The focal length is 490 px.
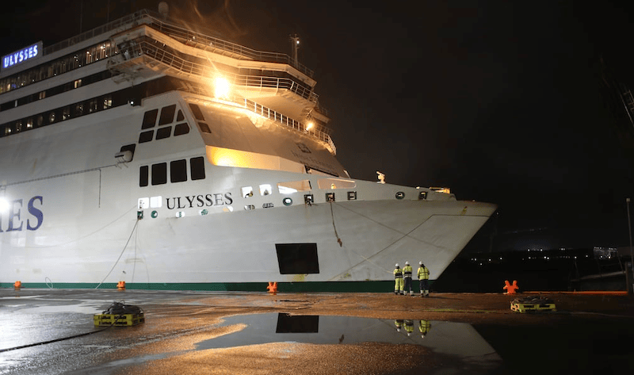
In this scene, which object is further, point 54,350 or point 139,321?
point 139,321

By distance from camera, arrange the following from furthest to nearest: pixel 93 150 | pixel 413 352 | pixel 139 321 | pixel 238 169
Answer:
pixel 93 150 > pixel 238 169 > pixel 139 321 > pixel 413 352

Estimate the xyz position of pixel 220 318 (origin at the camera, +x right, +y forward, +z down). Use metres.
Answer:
(-2.05, 10.39, 2.79)

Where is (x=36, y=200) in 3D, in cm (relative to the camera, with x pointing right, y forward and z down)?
(-1408, 2442, 68)

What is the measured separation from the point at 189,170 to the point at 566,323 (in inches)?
553

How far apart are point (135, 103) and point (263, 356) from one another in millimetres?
17427

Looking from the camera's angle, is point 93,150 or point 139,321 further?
point 93,150

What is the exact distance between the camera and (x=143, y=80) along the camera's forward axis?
21375 mm

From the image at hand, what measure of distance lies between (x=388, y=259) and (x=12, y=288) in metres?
20.4

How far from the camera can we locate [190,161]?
18.9 meters

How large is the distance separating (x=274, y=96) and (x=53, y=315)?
14290mm

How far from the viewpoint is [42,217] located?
23906 mm

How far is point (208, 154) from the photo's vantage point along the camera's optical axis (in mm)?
18453

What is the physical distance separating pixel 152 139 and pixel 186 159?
2458 mm

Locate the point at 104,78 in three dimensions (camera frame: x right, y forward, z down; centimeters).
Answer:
(-1010, 2312, -515)

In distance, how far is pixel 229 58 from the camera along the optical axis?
2209 cm

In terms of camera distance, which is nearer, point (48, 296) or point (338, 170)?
point (48, 296)

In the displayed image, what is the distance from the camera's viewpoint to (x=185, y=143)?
1911 cm

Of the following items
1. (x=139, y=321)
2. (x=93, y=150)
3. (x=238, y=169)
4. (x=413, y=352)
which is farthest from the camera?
(x=93, y=150)

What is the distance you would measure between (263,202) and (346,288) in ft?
13.7

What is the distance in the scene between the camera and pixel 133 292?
63.7 ft

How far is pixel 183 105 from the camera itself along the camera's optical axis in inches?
774

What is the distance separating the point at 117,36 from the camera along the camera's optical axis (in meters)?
21.3
